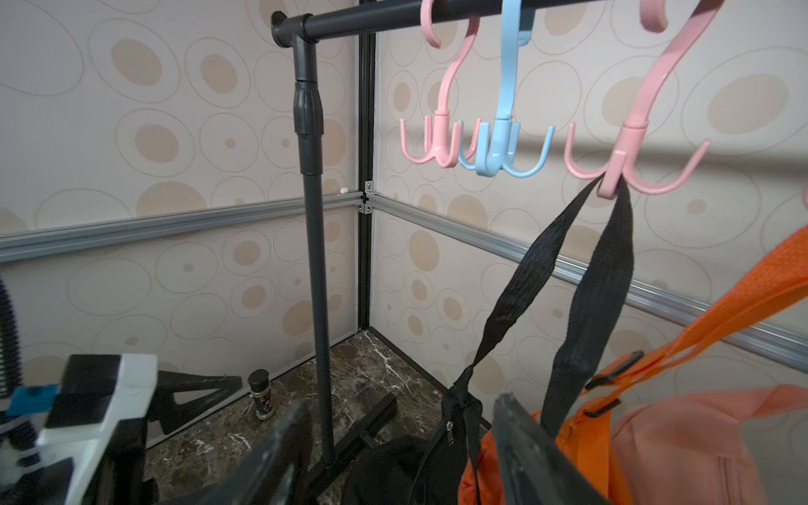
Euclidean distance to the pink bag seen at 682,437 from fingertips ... 33.3 centimetres
